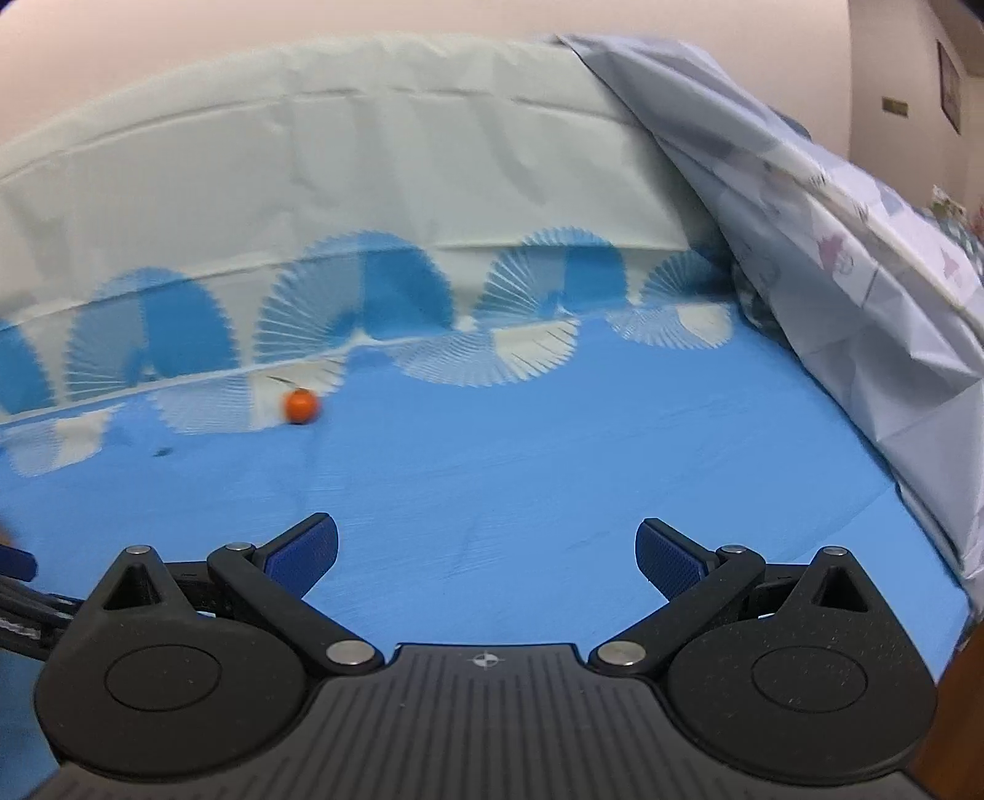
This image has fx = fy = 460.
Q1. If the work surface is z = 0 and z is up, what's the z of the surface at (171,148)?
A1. 29.9 cm

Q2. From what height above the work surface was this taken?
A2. 27.4 cm

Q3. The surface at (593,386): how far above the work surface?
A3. 0.0 cm

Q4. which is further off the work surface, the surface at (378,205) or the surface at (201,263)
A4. The surface at (378,205)

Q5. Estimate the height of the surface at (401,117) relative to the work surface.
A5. 28.4 cm

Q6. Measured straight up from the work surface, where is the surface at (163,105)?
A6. 36.2 cm

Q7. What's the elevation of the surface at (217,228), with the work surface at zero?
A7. 18.0 cm

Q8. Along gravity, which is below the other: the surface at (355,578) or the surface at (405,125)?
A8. The surface at (355,578)

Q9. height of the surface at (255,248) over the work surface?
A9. 14.5 cm

